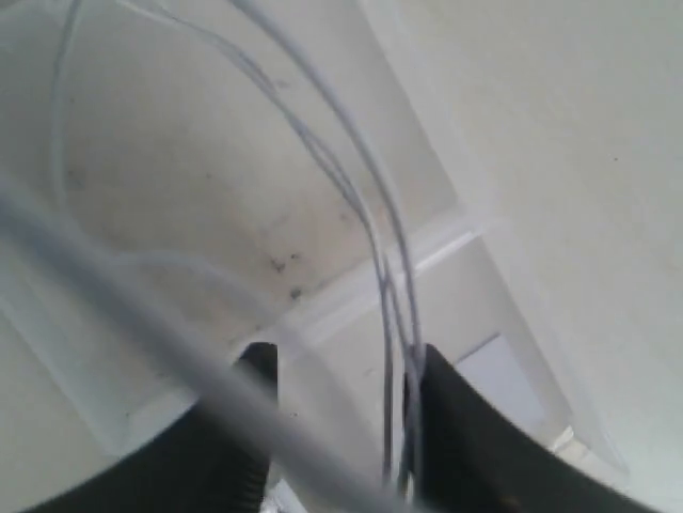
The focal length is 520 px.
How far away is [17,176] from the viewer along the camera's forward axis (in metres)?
0.12

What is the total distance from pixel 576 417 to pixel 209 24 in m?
0.16

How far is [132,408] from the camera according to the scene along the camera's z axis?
136 mm

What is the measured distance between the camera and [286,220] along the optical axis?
14.0 cm

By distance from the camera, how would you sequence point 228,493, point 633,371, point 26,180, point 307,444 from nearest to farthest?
point 228,493
point 26,180
point 307,444
point 633,371

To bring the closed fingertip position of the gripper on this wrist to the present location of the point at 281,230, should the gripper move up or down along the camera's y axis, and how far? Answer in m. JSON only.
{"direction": "up", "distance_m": 0.034}

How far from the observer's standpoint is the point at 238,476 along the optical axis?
0.277 ft

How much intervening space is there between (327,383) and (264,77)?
0.08 m

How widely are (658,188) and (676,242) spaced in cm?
1.9

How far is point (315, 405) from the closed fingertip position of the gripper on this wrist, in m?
0.03

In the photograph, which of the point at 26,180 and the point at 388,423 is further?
the point at 388,423

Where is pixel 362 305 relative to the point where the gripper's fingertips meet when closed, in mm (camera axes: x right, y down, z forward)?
(7, -13, 27)

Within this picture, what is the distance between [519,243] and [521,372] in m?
0.04

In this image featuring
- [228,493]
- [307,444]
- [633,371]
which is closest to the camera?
[228,493]

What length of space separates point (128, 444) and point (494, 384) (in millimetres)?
104

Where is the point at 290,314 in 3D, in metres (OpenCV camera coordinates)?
(-0.013, 0.021, 0.143)

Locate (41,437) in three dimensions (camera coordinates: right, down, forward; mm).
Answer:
(-74, 50, 132)

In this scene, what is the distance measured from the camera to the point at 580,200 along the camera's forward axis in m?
0.16

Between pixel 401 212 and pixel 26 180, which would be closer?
pixel 26 180

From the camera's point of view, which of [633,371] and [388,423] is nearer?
[388,423]

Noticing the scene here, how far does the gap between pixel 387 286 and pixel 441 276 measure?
0.054ft

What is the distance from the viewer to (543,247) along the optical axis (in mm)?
159

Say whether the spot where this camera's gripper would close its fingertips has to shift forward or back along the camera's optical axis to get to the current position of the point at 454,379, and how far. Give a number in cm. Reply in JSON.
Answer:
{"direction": "back", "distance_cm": 2.1}

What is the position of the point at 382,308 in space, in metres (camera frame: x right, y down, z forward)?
(0.012, 0.020, 0.149)

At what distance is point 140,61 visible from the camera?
0.13 metres

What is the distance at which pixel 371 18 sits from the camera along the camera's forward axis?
0.460 ft

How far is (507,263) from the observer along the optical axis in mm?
157
